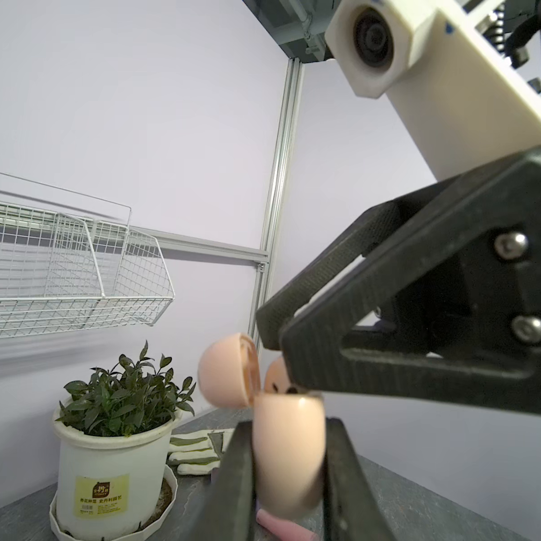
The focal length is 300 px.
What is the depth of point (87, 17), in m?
0.452
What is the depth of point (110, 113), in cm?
49.6
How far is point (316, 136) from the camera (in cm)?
86.9
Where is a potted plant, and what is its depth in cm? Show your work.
Pixel: (119, 415)
Edge pixels: (54, 417), (164, 462)
Span in pixels = sqrt((164 - 54)**2 + (462 - 417)**2) = 119 px
Actual span ~ 15.4 cm
Depth = focal length * actual span / span in pixels = 300 * 15.4 / 119 = 38.8 cm
